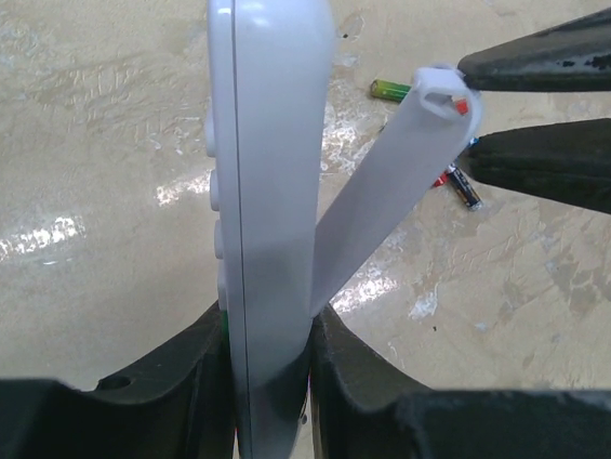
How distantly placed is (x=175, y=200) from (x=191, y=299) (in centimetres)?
5.6

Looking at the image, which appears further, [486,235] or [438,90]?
[486,235]

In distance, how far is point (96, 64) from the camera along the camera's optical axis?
0.743 ft

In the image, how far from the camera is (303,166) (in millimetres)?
72

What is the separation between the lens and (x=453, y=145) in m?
0.07

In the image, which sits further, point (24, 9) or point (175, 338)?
point (24, 9)

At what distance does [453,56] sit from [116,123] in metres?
0.23

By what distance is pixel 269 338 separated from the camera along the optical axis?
9.3 cm

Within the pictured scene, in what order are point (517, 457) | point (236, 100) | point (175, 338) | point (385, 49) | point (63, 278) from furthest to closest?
1. point (385, 49)
2. point (63, 278)
3. point (175, 338)
4. point (236, 100)
5. point (517, 457)

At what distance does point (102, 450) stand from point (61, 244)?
0.667ft

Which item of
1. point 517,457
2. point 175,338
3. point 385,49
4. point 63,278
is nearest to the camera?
point 517,457

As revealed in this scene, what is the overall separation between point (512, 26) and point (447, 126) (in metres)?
0.31

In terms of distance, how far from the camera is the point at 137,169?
0.23 meters

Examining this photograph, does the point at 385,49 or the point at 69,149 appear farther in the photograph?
the point at 385,49

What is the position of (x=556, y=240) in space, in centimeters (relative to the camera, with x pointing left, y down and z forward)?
(-19.0, 0.9, 31.9)

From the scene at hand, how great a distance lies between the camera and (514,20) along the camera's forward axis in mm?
317

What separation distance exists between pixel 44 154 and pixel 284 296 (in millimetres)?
192

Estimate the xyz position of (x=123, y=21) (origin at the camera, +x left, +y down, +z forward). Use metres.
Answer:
(0.102, -0.116, 0.232)

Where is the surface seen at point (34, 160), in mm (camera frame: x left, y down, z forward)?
(141, -36, 215)

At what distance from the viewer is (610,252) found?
335 mm

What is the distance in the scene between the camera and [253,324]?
8.9 cm

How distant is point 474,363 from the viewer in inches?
11.46

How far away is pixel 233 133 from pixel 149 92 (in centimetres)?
19.6
